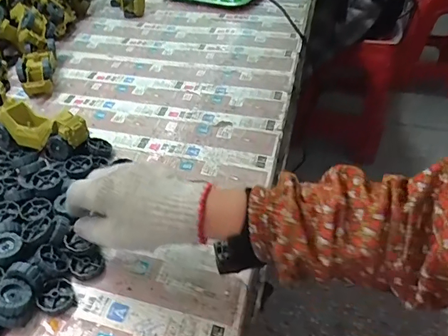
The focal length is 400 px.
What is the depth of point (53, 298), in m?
0.43
